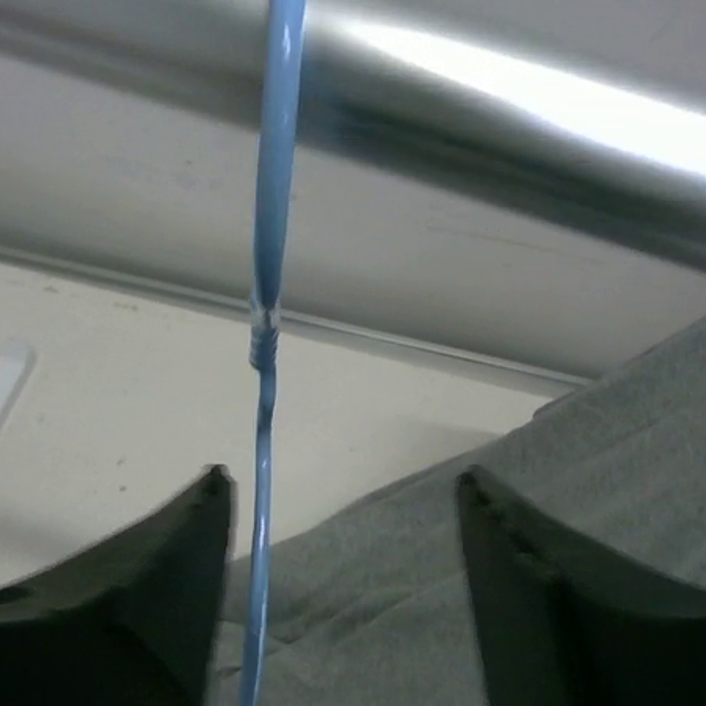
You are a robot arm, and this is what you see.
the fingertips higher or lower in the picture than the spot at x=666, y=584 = higher
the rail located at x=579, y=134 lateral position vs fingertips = 31 mm to the right
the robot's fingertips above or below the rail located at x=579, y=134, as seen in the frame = below
